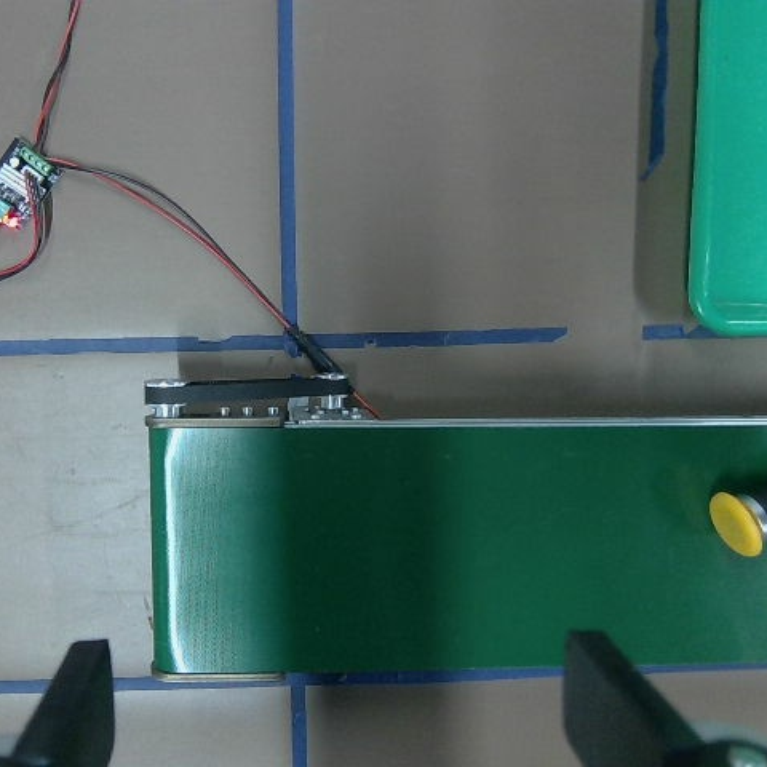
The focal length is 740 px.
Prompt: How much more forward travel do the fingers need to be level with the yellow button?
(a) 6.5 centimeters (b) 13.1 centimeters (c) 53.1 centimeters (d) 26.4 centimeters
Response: (d) 26.4 centimeters

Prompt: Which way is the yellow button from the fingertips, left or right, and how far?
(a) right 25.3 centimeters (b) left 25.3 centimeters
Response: (a) right 25.3 centimeters

